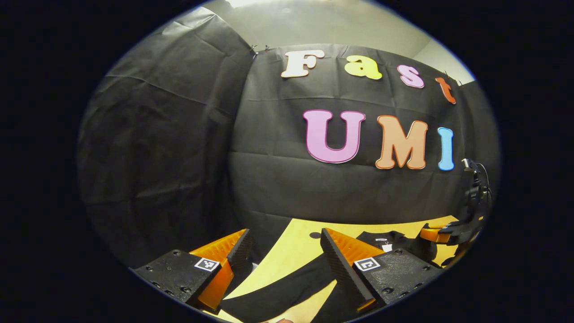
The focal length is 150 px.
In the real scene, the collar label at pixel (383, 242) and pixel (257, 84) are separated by 1164 millimeters, point to point.
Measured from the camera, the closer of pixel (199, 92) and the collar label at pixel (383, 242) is the collar label at pixel (383, 242).
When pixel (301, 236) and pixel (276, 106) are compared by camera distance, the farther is pixel (276, 106).
